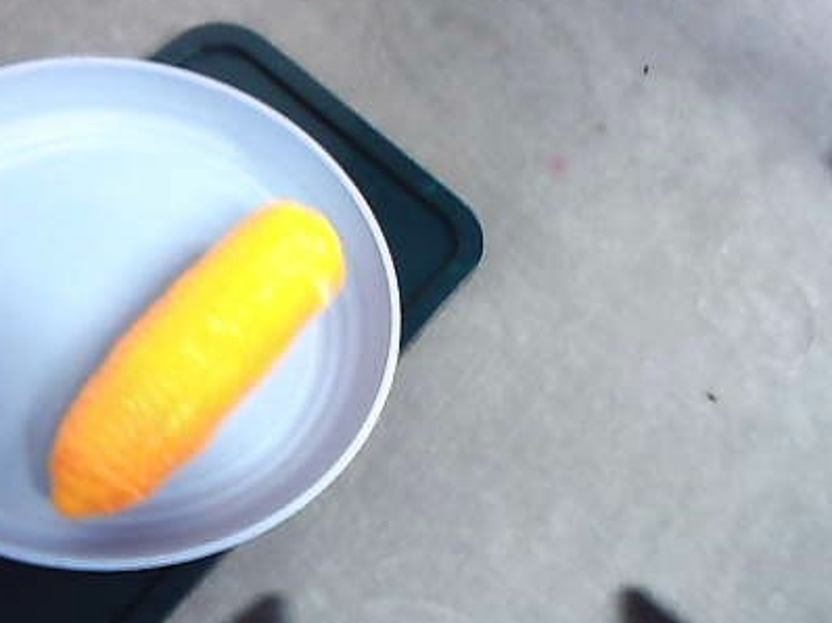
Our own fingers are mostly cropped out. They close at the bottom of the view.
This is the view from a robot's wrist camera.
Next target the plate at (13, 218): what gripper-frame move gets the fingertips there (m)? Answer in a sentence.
Using the gripper's own axes, the move from the fingertips to the plate is 0.169 metres to the left, 0.004 metres up and 0.259 metres forward.
